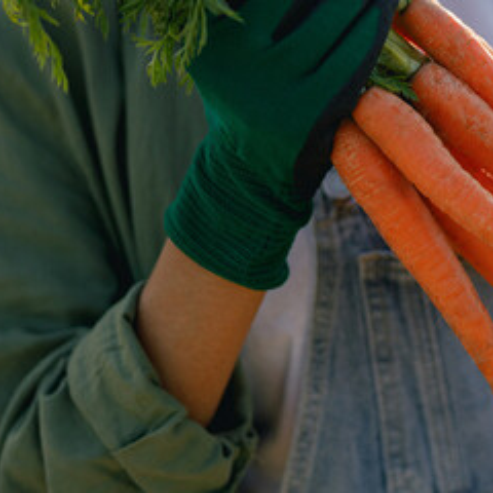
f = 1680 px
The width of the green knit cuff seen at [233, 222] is 6.6 cm.
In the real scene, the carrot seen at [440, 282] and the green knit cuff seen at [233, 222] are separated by 12.4 cm, point to point.
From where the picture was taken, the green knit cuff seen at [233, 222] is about 83.8 cm away.
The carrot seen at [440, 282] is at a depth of 90.0 cm.
